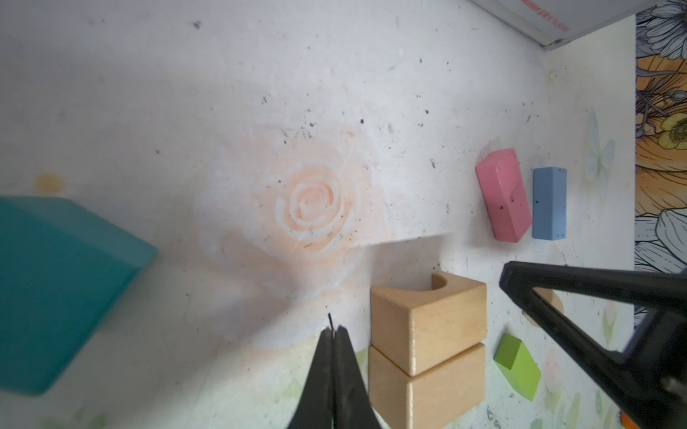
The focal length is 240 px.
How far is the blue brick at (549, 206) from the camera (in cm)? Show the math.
Actual size ≈ 6.0 cm
Endpoints: (549, 167), (549, 240)
Size in pixels = 240 - 167 = 73 px
Depth = focal length × actual size / size in pixels = 240 × 6.0 / 73 = 19.7 cm
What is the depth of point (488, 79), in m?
0.184
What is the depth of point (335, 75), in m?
0.120
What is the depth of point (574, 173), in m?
0.267
